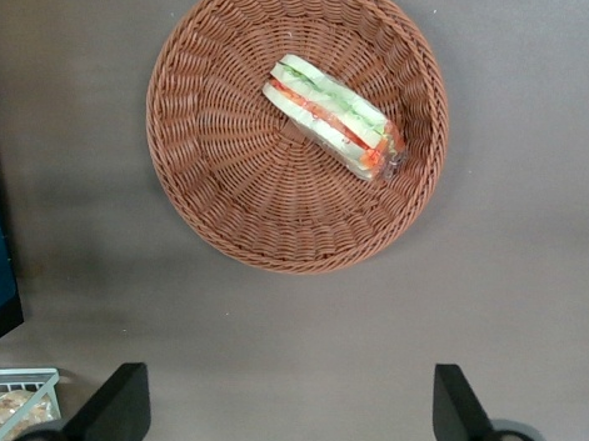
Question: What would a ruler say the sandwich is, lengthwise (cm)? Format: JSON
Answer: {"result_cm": 15.7}

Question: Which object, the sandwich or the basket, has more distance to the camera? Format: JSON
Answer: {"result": "basket"}

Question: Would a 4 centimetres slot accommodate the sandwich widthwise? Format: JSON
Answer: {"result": false}

